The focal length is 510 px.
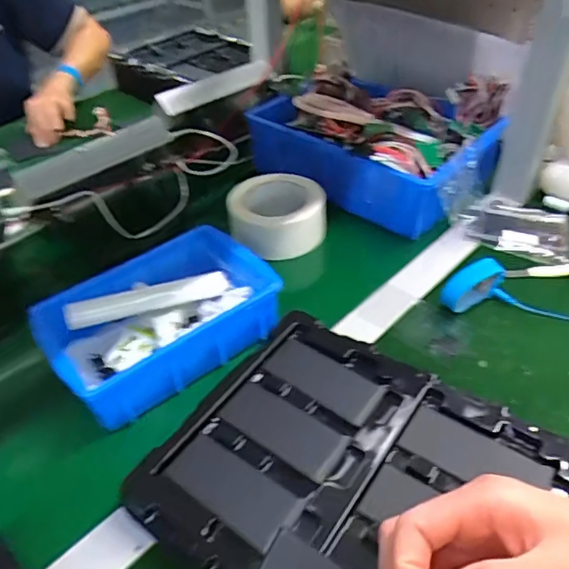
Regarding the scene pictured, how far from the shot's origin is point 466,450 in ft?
1.23

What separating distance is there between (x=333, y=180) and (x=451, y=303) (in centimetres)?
20.5

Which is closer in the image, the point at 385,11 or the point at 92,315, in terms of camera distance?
the point at 92,315

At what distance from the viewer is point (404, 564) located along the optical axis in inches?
8.96

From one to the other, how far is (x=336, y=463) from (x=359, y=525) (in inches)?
1.82

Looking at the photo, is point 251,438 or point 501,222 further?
point 501,222

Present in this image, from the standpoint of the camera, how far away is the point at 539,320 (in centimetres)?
49.8

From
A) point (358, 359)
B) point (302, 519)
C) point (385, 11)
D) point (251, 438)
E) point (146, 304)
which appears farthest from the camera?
point (385, 11)

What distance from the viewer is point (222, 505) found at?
1.160 ft

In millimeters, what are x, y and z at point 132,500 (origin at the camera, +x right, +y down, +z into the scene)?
(-108, 153, 364)

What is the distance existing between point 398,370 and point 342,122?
0.36 metres

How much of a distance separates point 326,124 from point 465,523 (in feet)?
1.71

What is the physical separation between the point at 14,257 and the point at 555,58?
0.76m

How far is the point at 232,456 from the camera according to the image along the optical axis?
0.38 metres

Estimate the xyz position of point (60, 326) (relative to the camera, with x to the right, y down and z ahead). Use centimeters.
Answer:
(-20.1, 3.7, 45.9)

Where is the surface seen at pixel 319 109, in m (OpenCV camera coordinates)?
(0.045, -0.224, 0.656)

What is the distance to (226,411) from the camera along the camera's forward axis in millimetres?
411

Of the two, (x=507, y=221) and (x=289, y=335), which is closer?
(x=289, y=335)

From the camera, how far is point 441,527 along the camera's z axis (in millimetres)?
237

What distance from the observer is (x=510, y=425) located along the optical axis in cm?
38.3

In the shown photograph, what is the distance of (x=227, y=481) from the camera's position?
36.6 cm

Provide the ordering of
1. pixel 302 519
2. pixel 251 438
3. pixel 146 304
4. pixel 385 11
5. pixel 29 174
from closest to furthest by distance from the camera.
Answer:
1. pixel 302 519
2. pixel 251 438
3. pixel 146 304
4. pixel 29 174
5. pixel 385 11

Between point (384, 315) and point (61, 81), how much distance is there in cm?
71.1
